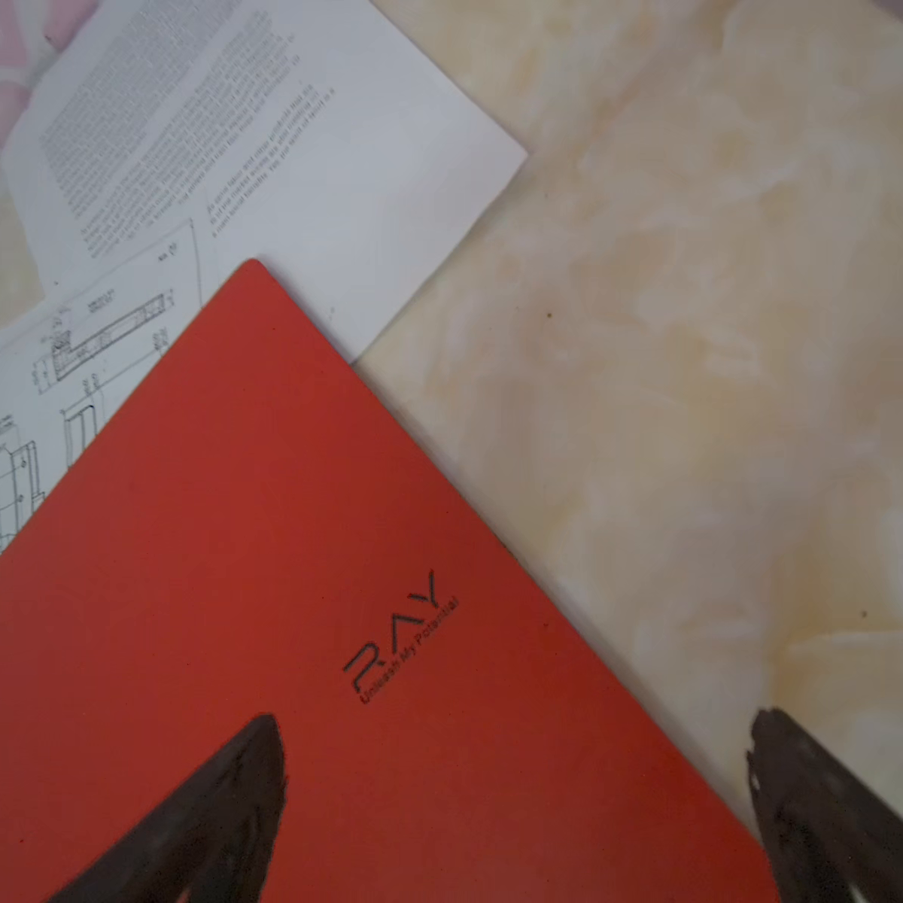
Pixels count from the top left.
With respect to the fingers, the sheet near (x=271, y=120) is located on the left.
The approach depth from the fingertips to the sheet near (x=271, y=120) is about 8.0in.
